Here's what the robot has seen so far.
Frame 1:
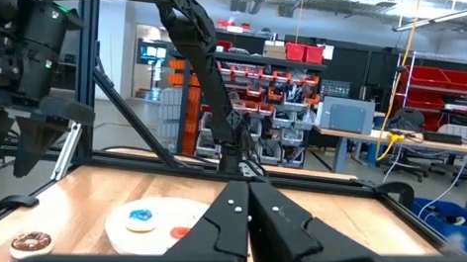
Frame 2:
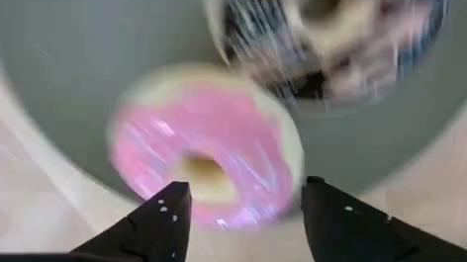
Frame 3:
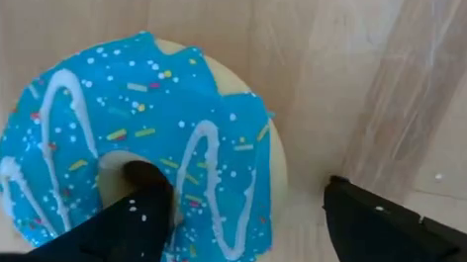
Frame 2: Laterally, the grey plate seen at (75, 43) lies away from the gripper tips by 0.07 metres left.
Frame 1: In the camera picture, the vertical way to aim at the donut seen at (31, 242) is down.
